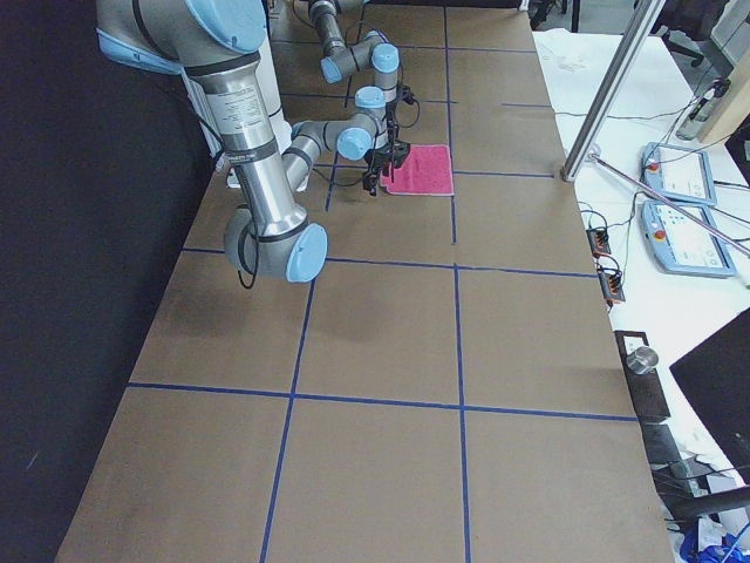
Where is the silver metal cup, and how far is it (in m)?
(642, 359), 1.084 m
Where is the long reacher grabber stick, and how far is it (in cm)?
(709, 229), 142.4 cm
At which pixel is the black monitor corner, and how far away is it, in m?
(714, 375), 0.890 m
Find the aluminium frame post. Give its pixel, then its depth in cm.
(641, 19), 102.4 cm
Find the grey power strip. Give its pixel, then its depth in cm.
(691, 124), 166.8 cm
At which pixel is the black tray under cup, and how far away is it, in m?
(649, 399), 1.055 m
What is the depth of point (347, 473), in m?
0.925
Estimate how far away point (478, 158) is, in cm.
149.9
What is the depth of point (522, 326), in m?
1.126
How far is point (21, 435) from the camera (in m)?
0.840
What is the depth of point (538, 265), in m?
1.241
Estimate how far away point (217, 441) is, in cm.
96.0
